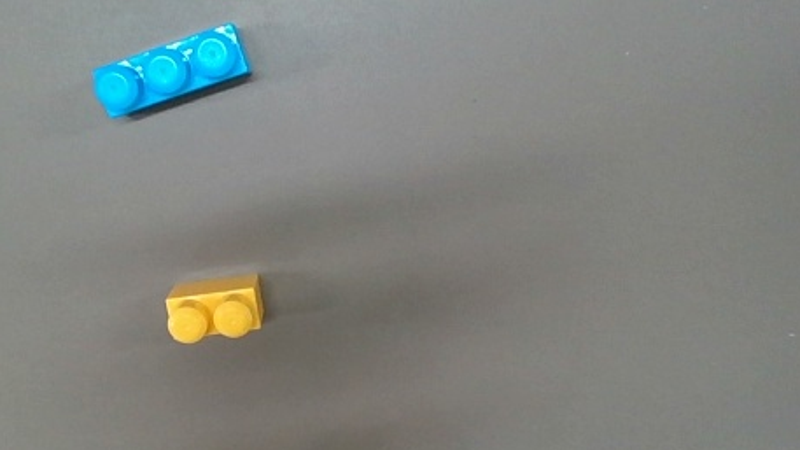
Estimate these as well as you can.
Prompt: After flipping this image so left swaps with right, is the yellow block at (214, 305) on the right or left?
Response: Right

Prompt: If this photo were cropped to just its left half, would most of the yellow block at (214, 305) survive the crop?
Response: Yes

